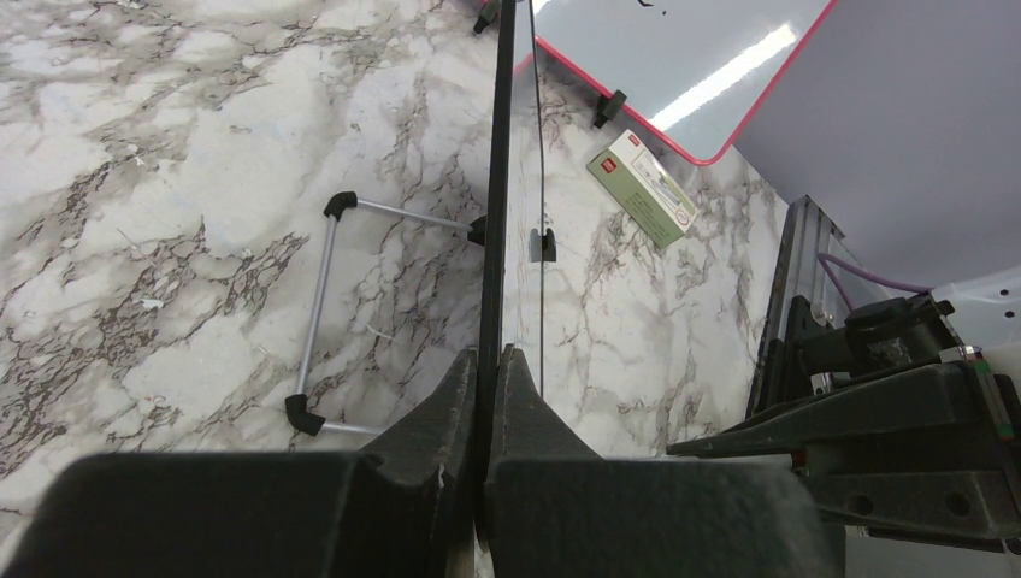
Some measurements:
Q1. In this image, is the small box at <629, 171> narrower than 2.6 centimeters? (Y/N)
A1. N

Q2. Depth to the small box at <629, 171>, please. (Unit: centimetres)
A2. roughly 48.9 centimeters

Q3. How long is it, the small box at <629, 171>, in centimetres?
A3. roughly 10.6 centimeters

